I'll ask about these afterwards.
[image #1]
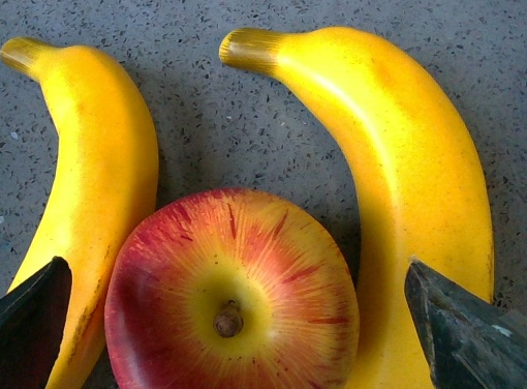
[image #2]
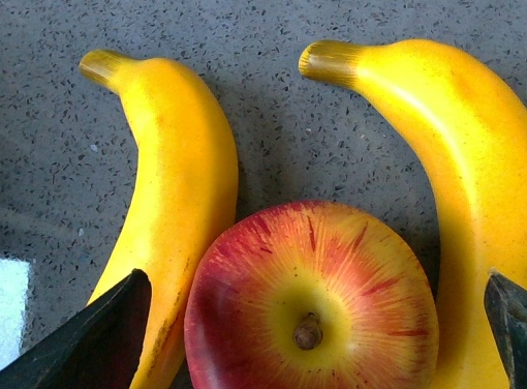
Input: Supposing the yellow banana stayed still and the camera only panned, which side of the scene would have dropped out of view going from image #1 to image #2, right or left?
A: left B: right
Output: B
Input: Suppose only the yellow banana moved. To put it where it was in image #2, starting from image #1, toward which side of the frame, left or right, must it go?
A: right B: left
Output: A
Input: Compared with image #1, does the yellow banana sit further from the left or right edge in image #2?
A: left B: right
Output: A
